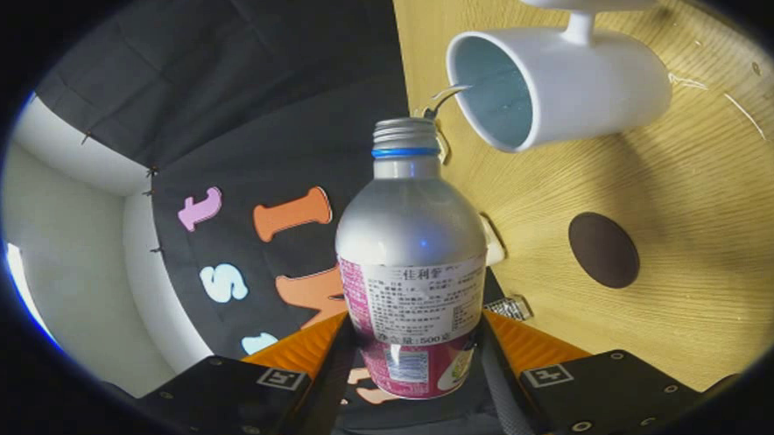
[request] Report the depth value at the bottle near [412, 248]. A rough figure will do. Write numbers in words.
[reply] ten centimetres
[request] How wide do my fingers need to spread to hold the bottle near [412, 248]? A rough figure will do. Write numbers in words.
[reply] six centimetres
